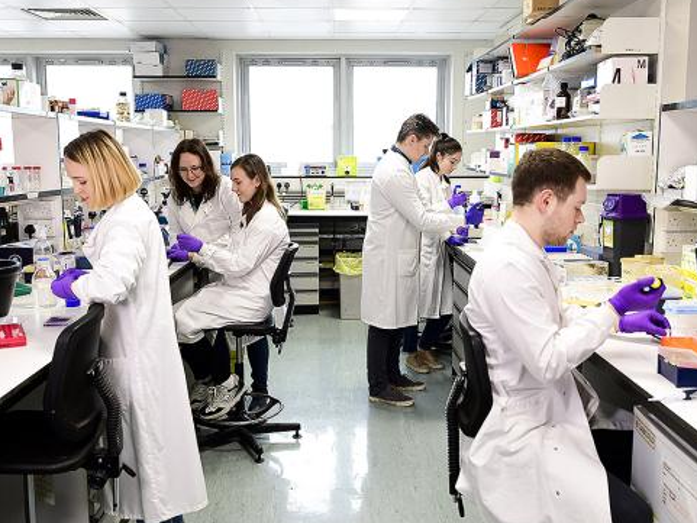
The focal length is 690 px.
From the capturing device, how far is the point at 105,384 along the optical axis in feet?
6.47

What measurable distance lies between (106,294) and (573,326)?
4.17 feet

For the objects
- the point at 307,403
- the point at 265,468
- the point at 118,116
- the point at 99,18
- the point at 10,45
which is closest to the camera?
the point at 265,468

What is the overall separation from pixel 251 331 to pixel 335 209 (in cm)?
364

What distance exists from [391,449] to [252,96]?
534cm

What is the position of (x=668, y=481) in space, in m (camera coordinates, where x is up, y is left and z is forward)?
(-0.51, -0.74, 1.59)

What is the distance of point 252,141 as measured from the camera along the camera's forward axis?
7.80 m

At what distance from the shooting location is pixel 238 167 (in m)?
3.30

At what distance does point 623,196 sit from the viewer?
325cm

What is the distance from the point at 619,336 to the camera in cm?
222

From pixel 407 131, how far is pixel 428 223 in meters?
0.51

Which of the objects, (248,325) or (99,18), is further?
(99,18)

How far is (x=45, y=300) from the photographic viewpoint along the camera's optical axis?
271 centimetres

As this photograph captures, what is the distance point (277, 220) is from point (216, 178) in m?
0.82

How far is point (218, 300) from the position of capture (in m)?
3.22

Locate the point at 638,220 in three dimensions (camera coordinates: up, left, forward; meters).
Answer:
(0.19, -1.37, 3.26)

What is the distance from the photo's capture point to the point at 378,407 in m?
3.82

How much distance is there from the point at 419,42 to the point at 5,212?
16.6 feet

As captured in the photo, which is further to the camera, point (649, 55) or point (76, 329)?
point (649, 55)

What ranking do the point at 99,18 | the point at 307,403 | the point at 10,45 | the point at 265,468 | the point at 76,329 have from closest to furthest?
the point at 76,329 < the point at 265,468 < the point at 307,403 < the point at 99,18 < the point at 10,45

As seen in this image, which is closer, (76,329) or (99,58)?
(76,329)

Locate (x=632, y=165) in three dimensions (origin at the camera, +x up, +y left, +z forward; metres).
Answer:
(0.46, -1.35, 3.28)

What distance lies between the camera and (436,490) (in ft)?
9.48
